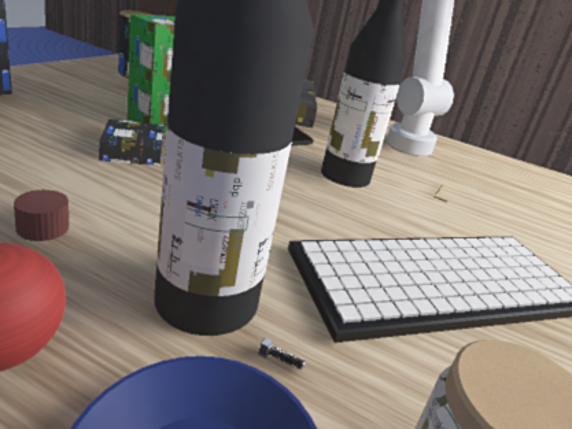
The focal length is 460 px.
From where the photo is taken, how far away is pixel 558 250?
59.7cm

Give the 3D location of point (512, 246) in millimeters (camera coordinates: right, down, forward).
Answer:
(272, 37, 548)

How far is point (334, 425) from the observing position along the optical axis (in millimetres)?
316

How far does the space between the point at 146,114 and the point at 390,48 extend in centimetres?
35.9

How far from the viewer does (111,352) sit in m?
0.334

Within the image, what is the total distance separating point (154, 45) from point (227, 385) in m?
0.477

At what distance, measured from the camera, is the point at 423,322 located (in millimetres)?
401

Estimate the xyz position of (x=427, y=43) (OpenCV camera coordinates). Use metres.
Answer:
(0.239, -0.290, 0.750)

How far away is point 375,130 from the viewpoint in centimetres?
60.8

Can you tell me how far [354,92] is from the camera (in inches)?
23.09

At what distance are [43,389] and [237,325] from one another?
0.137 m

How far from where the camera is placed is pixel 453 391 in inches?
8.35

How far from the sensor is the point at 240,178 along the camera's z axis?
0.974ft

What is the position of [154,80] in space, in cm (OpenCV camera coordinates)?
(-18.5, -19.0, 63.7)

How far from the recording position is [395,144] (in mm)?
815

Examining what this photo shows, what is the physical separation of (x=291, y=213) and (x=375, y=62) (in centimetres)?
21.6
